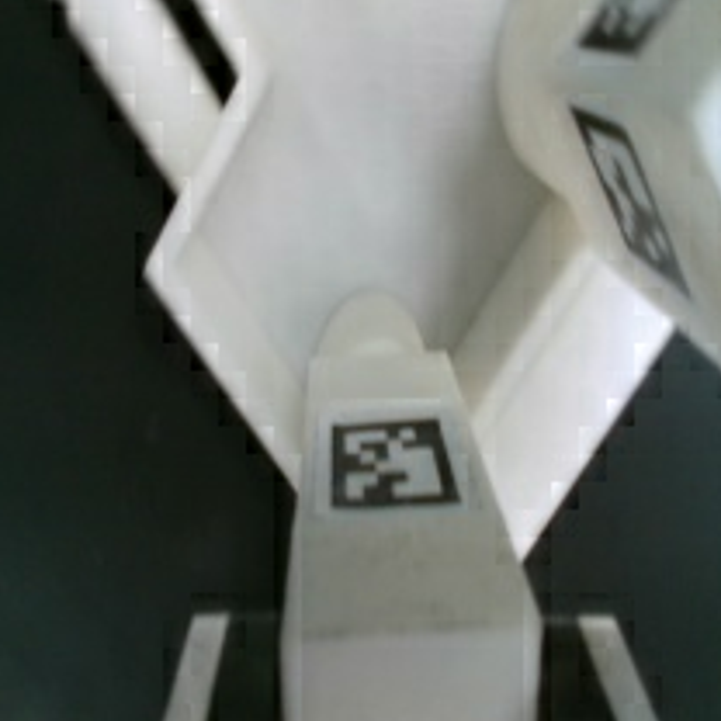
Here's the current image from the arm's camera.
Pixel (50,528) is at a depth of 158mm.
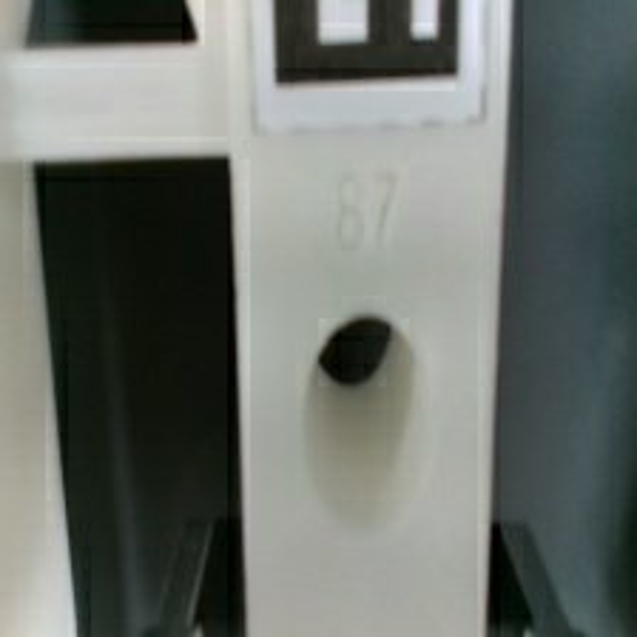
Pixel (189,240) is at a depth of 100mm.
